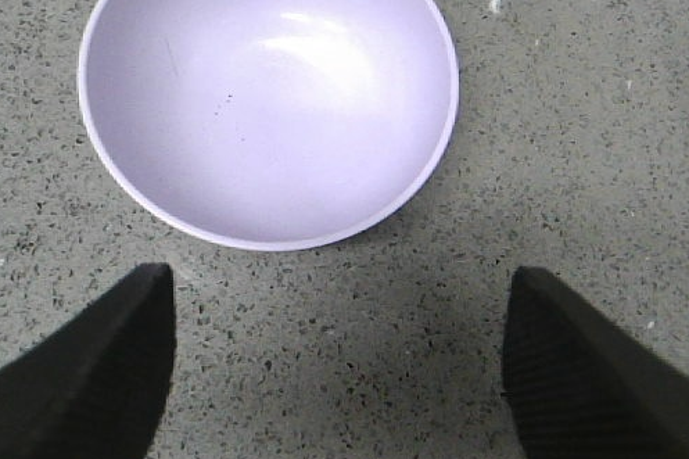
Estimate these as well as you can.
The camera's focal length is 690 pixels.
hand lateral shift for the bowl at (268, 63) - 3.1 centimeters to the left
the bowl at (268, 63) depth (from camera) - 29.5 centimeters
